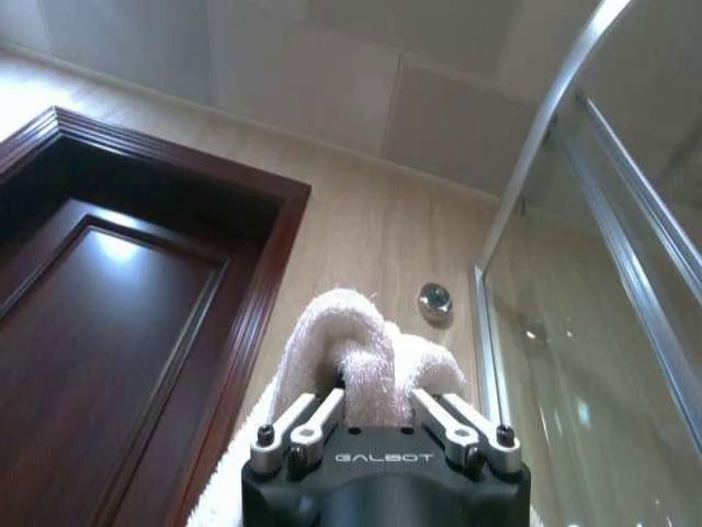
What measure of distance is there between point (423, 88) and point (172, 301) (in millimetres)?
880

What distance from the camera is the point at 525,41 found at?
1.018 meters

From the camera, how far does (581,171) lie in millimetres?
632

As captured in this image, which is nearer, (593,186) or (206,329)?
(593,186)

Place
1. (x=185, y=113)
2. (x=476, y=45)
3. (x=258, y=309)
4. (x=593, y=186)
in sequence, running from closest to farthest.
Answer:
(x=593, y=186) → (x=258, y=309) → (x=476, y=45) → (x=185, y=113)

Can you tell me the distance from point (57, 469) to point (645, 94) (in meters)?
1.593

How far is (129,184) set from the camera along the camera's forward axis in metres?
1.111

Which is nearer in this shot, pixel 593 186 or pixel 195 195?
pixel 593 186

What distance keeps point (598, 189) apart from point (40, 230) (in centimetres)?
135.3

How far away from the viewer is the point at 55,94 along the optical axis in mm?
1207

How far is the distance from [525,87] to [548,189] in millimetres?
419

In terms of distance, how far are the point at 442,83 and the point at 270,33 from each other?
557 millimetres

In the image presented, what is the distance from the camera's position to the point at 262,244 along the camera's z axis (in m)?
1.115

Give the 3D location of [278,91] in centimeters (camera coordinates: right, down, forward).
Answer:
(-26.3, -45.5, 121.7)

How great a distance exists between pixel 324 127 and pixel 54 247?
0.838 metres

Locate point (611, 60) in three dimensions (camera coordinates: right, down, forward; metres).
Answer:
(0.718, -0.436, 0.991)

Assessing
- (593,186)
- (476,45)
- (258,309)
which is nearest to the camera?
(593,186)

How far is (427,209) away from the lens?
119.4 cm

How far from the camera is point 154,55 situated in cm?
122.7

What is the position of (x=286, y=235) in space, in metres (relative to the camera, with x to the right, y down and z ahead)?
(-0.188, -0.070, 0.988)

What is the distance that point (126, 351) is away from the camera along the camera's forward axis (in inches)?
32.91

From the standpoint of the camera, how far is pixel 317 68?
1.157 m

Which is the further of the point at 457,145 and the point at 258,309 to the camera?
the point at 457,145
